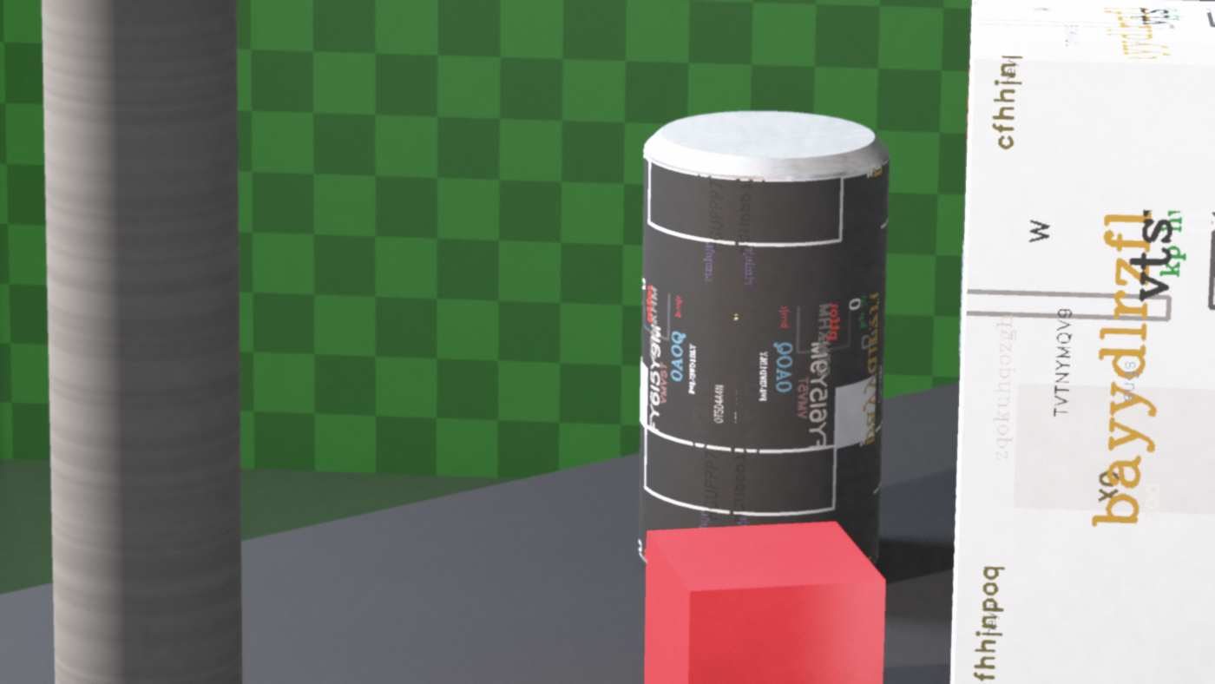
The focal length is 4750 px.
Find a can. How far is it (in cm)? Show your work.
Pixel: (763, 324)
Opposite edges: (642, 335), (883, 339)
Size in the image = √((883 - 642)² + (339 - 335)²) = 241 px
True size ≈ 6.5 cm
Depth = focal length · true size / size in the image = 4750 · 6.5 / 241 = 128.1 cm
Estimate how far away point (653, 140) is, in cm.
128.0
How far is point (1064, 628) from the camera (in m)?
1.087
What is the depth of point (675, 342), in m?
1.273
